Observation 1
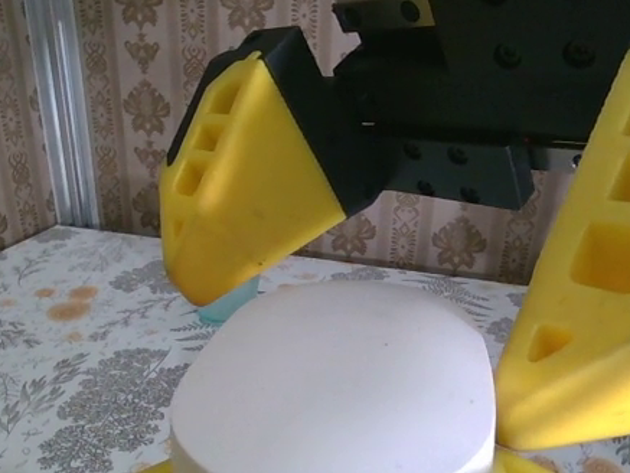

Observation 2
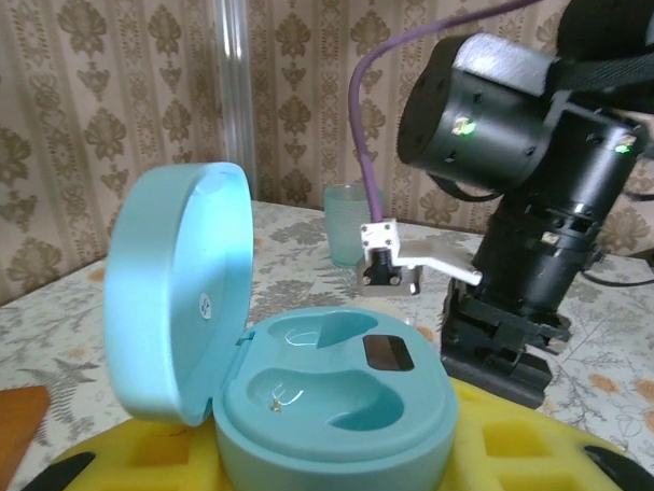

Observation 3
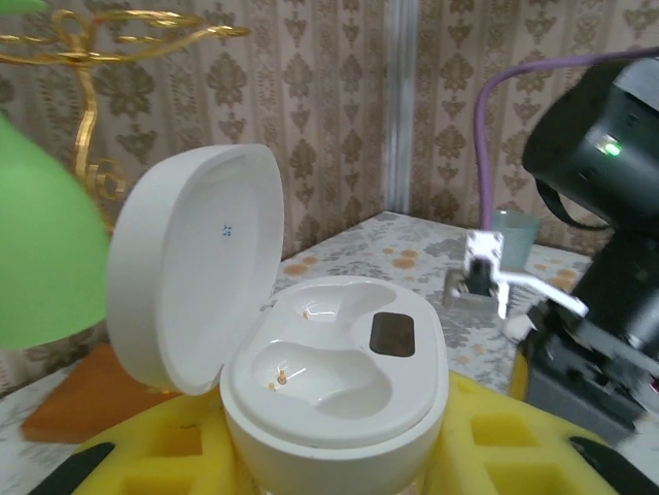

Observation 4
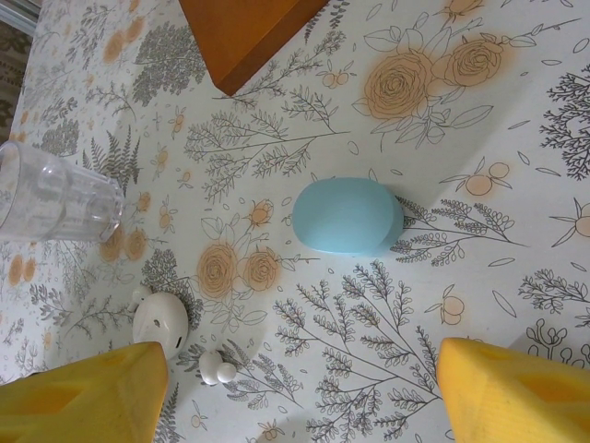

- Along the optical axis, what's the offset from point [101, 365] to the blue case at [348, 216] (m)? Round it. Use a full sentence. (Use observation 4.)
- The additional distance from the camera to the blue case at [348, 216], beyond point [101, 365], is 0.10 m.
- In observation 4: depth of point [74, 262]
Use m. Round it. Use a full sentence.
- The depth at point [74, 262] is 0.38 m.
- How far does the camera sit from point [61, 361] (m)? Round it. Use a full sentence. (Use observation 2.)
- The camera sees point [61, 361] at a depth of 0.39 m.
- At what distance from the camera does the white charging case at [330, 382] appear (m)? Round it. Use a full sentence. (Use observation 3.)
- The distance between the camera and the white charging case at [330, 382] comes out to 0.07 m.
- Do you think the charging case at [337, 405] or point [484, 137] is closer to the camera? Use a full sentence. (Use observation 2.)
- Depth-wise, of the charging case at [337, 405] and point [484, 137], the nearer is the charging case at [337, 405].
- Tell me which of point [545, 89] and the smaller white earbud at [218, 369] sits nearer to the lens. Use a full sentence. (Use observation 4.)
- Of point [545, 89] and the smaller white earbud at [218, 369], the one in front from the camera's view is point [545, 89].
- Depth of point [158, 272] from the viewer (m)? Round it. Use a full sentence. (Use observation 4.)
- Point [158, 272] has a depth from the camera of 0.30 m.
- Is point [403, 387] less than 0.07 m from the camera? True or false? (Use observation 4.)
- False.
